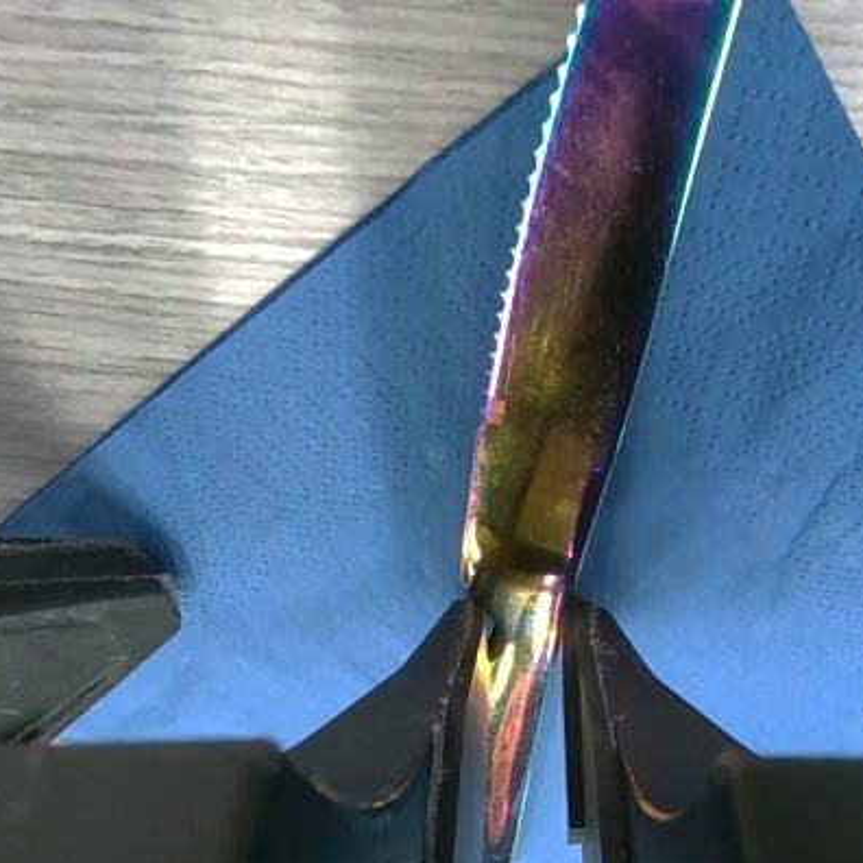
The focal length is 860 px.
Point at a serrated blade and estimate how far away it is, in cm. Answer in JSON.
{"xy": [641, 70], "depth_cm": 9.4}
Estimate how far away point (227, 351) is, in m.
0.125
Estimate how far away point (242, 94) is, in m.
0.103
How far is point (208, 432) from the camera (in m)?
0.135
